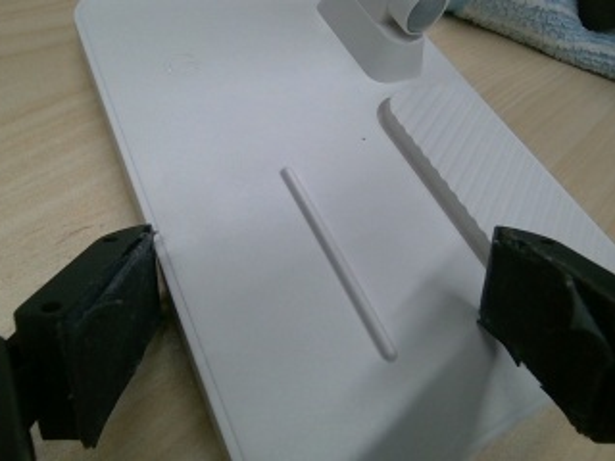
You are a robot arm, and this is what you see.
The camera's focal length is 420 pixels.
What distance separates point column 152, row 390 from the camera (cm)? Answer in JSON.

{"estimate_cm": 9.2}

I need the actual distance from point column 348, row 218 to point column 535, row 131, not the on-screen one. Give it in cm. Answer in JSON.

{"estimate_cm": 12.2}

What distance separates point column 319, row 145 from the camera (cm)? Answer in JSON.

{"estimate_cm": 12.1}

How big is the depth gap between point column 348, row 218 and point column 212, row 312 (cm)? Answer in JSON.

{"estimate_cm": 2.0}

Report the depth value at point column 535, row 131. Give it in cm. Answer in JSON.

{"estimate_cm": 18.3}

